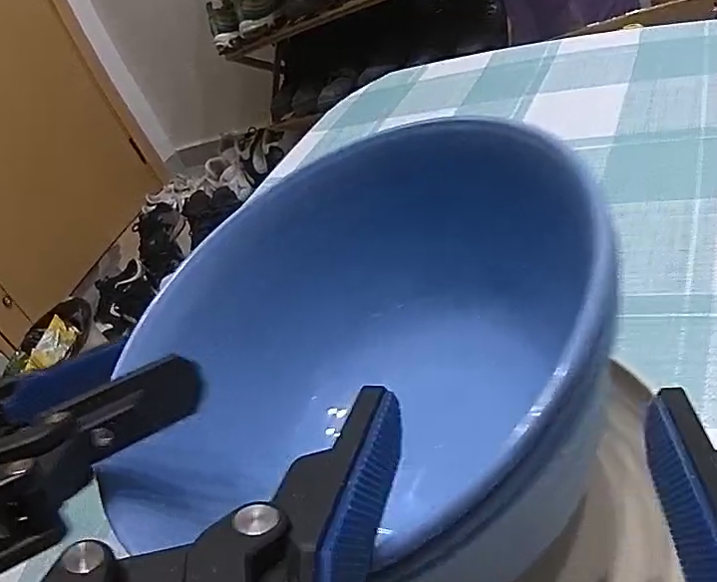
| depth to point x=610, y=13 | 36 inches |
| point x=334, y=498 camera range | 4 inches |
| depth margin point x=6, y=176 over point x=404, y=225 | 60 inches |
| camera-to-point x=386, y=370 distance | 9 inches |
| front-most of point x=330, y=422, point x=190, y=566 | point x=190, y=566 |
| point-to-point distance point x=330, y=422–point x=6, y=176 | 77 inches |
| point x=386, y=370 / point x=404, y=225 distance | 2 inches |
